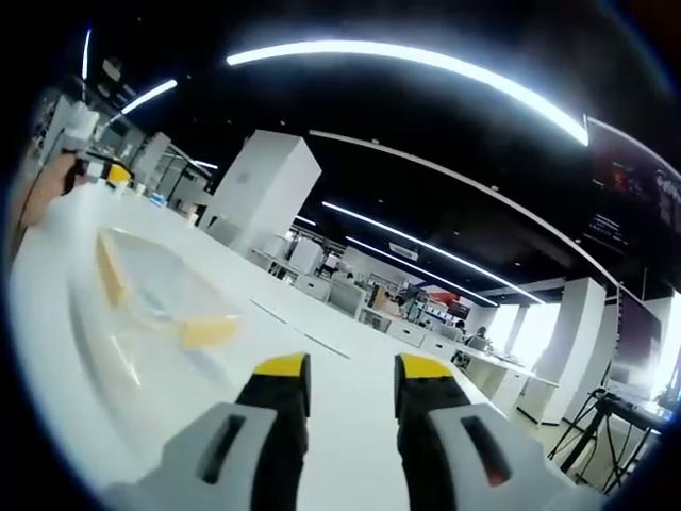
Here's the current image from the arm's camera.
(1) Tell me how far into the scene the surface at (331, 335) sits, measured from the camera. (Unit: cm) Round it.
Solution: About 60 centimeters
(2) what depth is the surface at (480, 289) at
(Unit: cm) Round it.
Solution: About 456 centimeters
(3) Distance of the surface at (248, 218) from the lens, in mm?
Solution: About 2800 millimeters
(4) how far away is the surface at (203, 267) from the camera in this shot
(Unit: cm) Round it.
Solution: About 55 centimeters
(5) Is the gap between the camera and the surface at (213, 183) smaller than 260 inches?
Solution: Yes
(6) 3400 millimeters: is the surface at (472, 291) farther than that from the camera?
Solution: Yes
